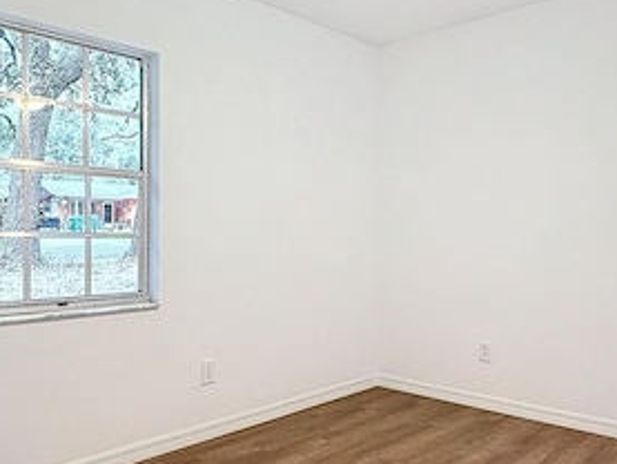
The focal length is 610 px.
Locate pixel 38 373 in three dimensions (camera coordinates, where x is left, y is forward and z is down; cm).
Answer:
(122, 276, 64)

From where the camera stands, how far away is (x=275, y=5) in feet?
12.6

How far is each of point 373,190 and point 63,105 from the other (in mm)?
2379

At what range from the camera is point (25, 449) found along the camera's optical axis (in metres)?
2.71

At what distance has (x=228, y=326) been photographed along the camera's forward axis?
358 cm

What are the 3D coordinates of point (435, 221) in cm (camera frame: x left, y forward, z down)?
(-90, 430, -7)

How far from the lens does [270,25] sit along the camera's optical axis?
152 inches

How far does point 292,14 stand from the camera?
3983 millimetres

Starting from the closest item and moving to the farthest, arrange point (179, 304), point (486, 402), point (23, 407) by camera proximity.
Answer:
1. point (23, 407)
2. point (179, 304)
3. point (486, 402)

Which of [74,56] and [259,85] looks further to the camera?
[259,85]

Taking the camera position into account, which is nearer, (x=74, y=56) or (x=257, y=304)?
(x=74, y=56)

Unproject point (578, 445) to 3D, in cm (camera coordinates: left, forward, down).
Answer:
(-149, 334, 118)

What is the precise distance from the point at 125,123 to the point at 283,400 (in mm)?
1961

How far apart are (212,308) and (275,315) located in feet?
1.64

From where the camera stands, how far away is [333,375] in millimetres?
4269

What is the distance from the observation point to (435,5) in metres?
3.84

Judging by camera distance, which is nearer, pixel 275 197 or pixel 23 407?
pixel 23 407

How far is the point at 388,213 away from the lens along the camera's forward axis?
460 cm

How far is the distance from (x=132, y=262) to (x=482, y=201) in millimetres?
2280

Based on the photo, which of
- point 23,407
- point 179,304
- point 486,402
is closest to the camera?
point 23,407

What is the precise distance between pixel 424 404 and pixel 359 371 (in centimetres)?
56

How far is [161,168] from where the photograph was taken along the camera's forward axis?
3273mm

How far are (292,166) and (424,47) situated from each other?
1.35 metres
